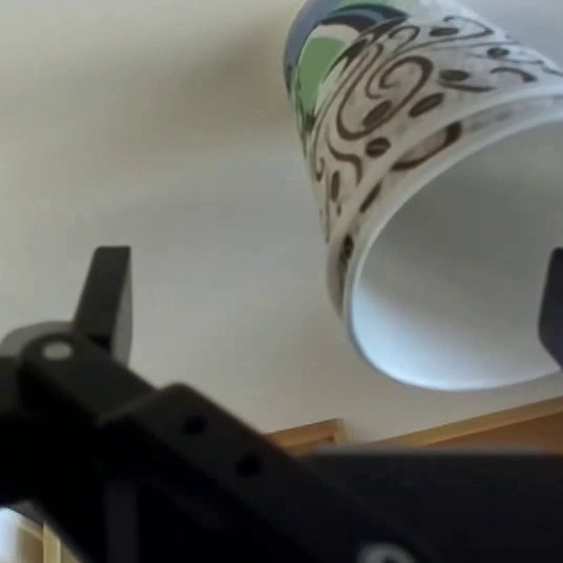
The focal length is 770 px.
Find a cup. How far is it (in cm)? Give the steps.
Location: (433, 105)
Endpoints: (371, 364), (536, 52)
Size in pixels = √((536 - 371)² + (364 - 52)²) = 353 px
Physical size ≈ 8.3 cm
Depth = focal length · physical size / size in pixels = 770 · 8.3 / 353 = 18.1 cm
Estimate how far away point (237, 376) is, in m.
0.384
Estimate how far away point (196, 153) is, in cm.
29.8
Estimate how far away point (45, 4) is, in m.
0.252
